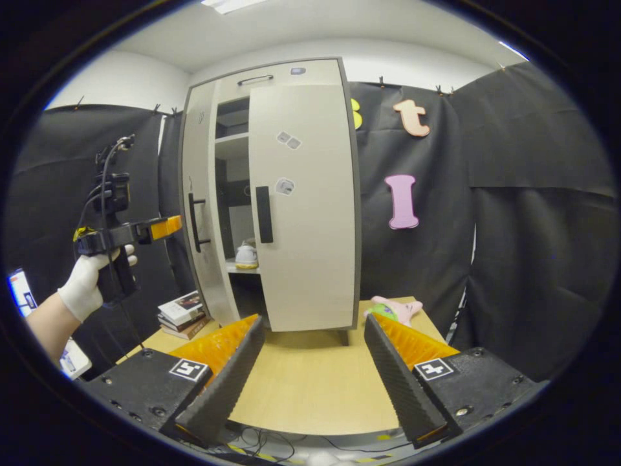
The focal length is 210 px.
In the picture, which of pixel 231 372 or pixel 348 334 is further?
pixel 348 334

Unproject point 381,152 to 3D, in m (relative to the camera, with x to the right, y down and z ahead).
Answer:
(0.367, -0.473, 0.955)

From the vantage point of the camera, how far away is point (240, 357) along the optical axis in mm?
91

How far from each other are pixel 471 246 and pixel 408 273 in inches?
17.39

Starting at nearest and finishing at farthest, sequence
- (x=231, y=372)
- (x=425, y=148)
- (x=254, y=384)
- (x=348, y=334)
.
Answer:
(x=231, y=372), (x=254, y=384), (x=348, y=334), (x=425, y=148)

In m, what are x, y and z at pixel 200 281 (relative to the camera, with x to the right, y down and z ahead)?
(-0.343, 0.168, 0.565)

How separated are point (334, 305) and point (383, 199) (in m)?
0.685

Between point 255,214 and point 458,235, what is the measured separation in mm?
1068

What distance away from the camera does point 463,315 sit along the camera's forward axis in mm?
996

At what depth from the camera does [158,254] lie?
96.9 centimetres

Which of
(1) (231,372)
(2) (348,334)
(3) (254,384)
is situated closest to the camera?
(1) (231,372)

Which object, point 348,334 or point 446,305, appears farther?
point 446,305

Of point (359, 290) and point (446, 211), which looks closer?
point (359, 290)

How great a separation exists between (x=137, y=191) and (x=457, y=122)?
186.2 centimetres

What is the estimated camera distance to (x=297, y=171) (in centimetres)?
47.4

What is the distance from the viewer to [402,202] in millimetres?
980

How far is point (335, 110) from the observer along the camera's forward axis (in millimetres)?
445

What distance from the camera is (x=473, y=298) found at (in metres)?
0.917

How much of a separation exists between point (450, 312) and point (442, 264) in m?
0.422

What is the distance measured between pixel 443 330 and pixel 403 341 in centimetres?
148.2

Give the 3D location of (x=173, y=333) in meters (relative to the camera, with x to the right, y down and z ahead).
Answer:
(-0.577, 0.472, 0.631)

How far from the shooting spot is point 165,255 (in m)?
1.022

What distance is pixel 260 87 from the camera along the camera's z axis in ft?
1.382
